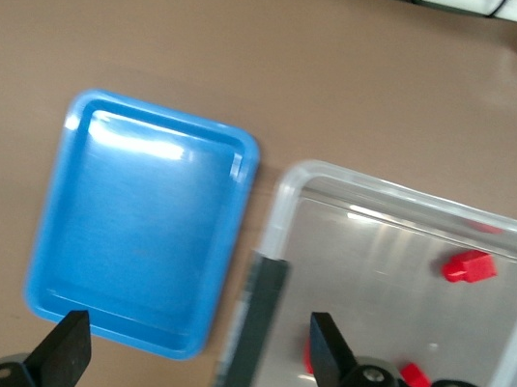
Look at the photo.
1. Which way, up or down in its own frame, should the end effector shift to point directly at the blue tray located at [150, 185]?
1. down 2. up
2. up
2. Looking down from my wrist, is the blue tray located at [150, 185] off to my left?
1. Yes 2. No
1. Yes
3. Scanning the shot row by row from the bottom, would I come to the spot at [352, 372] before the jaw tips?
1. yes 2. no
1. yes
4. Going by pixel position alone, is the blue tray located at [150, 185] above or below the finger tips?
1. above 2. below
1. above
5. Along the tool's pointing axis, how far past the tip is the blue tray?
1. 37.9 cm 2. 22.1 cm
1. 37.9 cm
